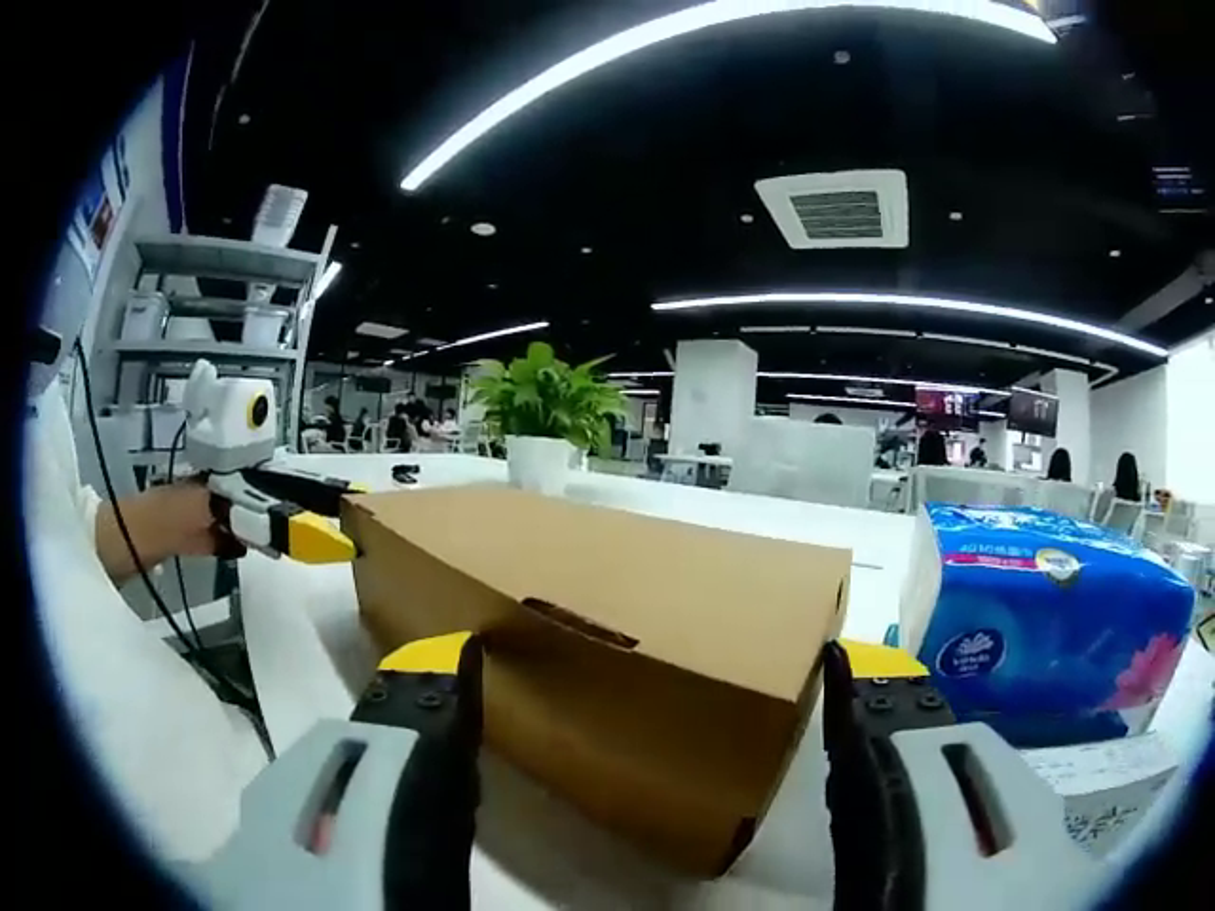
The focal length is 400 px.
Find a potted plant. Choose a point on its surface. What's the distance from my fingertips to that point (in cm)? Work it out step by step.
Where the fingertips would meet: pixel (672, 625), depth ≈ 12.8 cm
Potted plant: pixel (551, 407), depth ≈ 82.0 cm
Ahead = object depth - fingertip depth = 82.0 - 12.8 = 69.2 cm
Right of the fingertips ≈ -19.5 cm
Down from the fingertips ≈ -17.1 cm
Distance = √(ahead² + right² + down²) = √(69.2² + (-19.5)² + (-17.1)²) = 73.9 cm
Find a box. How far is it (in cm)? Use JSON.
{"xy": [655, 644], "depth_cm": 9.3}
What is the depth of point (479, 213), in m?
2.644
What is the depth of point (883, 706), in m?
0.064
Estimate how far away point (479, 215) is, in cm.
267.3
